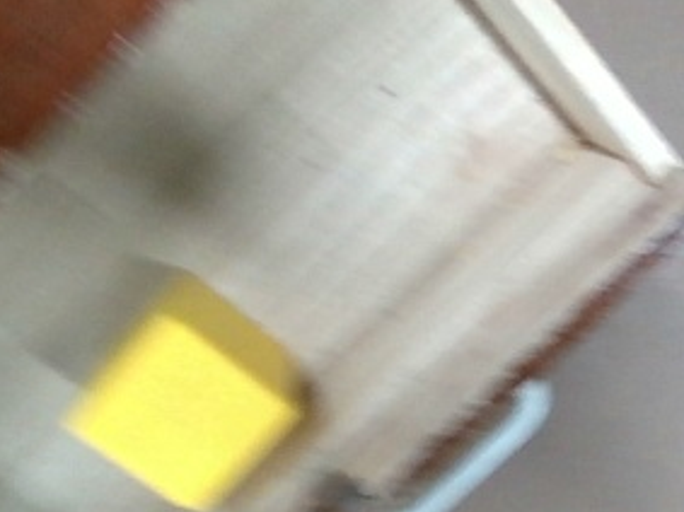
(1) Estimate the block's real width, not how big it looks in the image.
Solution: about 60 mm
